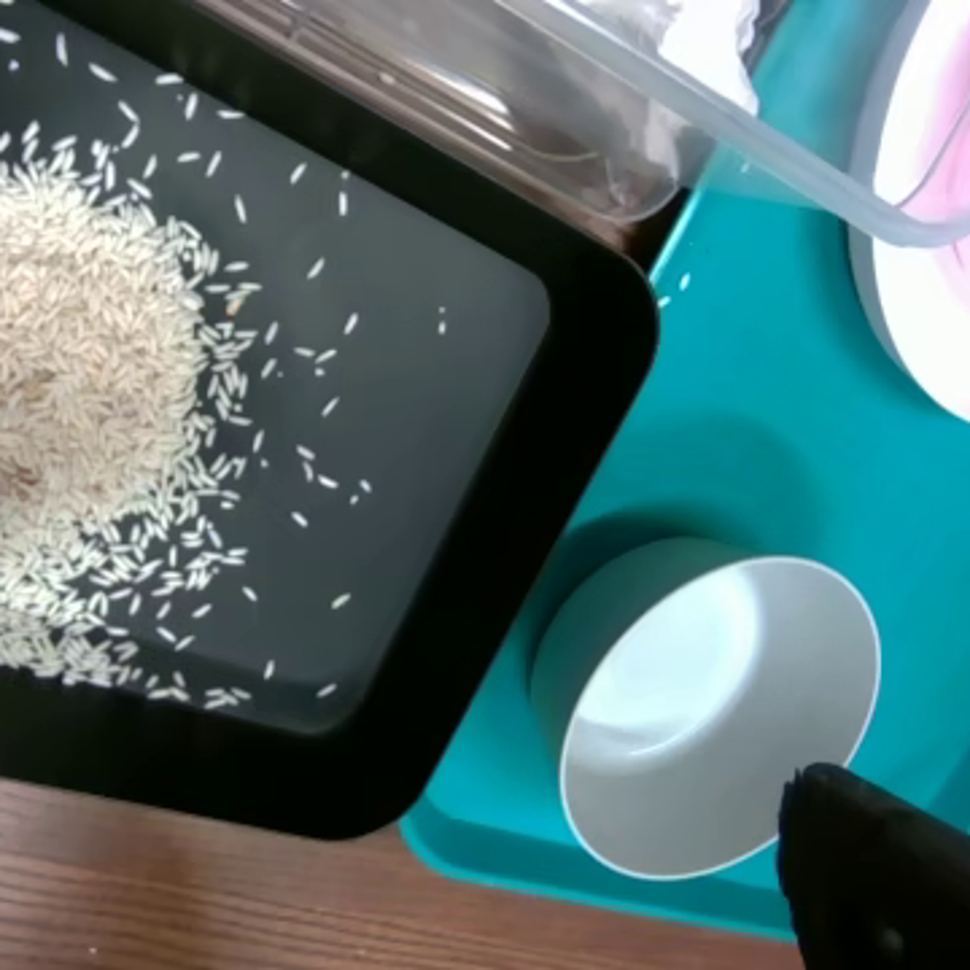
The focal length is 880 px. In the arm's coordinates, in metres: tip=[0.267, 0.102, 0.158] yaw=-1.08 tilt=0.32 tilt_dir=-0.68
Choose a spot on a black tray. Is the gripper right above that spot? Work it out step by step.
Black tray: pixel (480, 413)
Where the gripper would land: (190, 420)
Error right in the image ≈ 0.088 m
Error up in the image ≈ -0.004 m
Image right, in the arm's axes = (cos(yaw), sin(yaw)) = (cos(-1.08), sin(-1.08)) = (0.471, -0.882)
Image up, in the arm's axes = (-sin(yaw), cos(yaw)) = (0.882, 0.471)
Move = error right × image right + error up × image up = 0.088 × (0.471, -0.882) + (-0.004) × (0.882, 0.471) = (0.038, -0.079) m
Target = tip + move = (0.267, 0.102) + (0.038, -0.079) = (0.305, 0.023) m
Length of the move = √(0.038² + (-0.079)²) = 0.088 m
Lined up (within 0.02 m)? 0.088 ≥ 0.02, so no
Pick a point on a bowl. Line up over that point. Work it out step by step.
Bowl: pixel (707, 650)
Where the gripper would land: (190, 420)
Error right in the image ≈ 0.184 m
Error up in the image ≈ -0.099 m
Image right, in the arm's axes = (cos(yaw), sin(yaw)) = (cos(-1.08), sin(-1.08)) = (0.471, -0.882)
Image up, in the arm's axes = (-sin(yaw), cos(yaw)) = (0.882, 0.471)
Move = error right × image right + error up × image up = 0.184 × (0.471, -0.882) + (-0.099) × (0.882, 0.471) = (-0.001, -0.209) m
Target = tip + move = (0.267, 0.102) + (-0.001, -0.209) = (0.266, -0.107) m
Length of the move = √((-0.001)² + (-0.209)²) = 0.209 m
Lined up before moving (within 0.02 m)? 0.209 ≥ 0.02, so no
